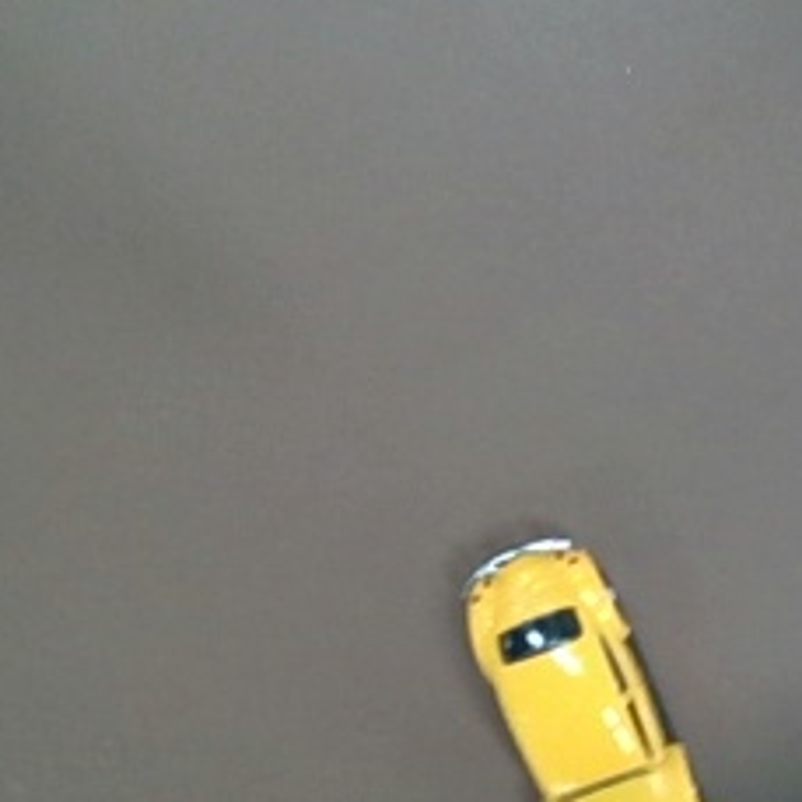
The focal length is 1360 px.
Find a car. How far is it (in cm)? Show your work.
Position in the image: (579, 709)
Opposite edges: (510, 738), (649, 679)
Size in pixels = √((649 - 510)² + (738 - 679)²) = 151 px
Physical size ≈ 4.6 cm
Depth = focal length × physical size / size in pixels = 1360 × 4.6 / 151 = 41.4 cm
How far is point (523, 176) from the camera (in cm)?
41.6
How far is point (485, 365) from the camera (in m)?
0.425
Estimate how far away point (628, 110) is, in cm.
41.1
